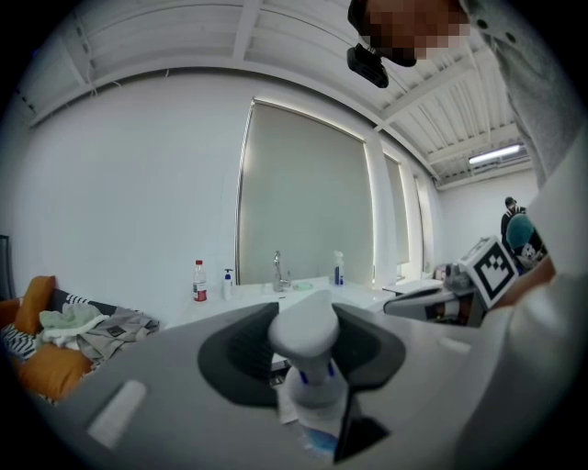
Input: Which has the larger depth value, the surface at column 382, row 262 or the surface at column 171, row 245?
Output: the surface at column 382, row 262
Input: Which is farther away in this picture, the surface at column 367, row 166 or the surface at column 224, row 143?
Output: the surface at column 367, row 166
Input: Looking at this photo, what's the depth of the surface at column 415, row 247? Round it. Spell it out.
Output: two hundred three centimetres
Input: Estimate the distance from the camera to the surface at column 321, row 180. Round it. Spell it out.
Output: one hundred thirty-three centimetres
Input: Looking at this photo, what's the depth of the surface at column 286, row 285? Round it. Spell it out.
Output: eighty centimetres
Input: How far is the surface at column 367, row 166 from the surface at column 321, row 180? Round it. Spell it out.
Output: ninety-three centimetres
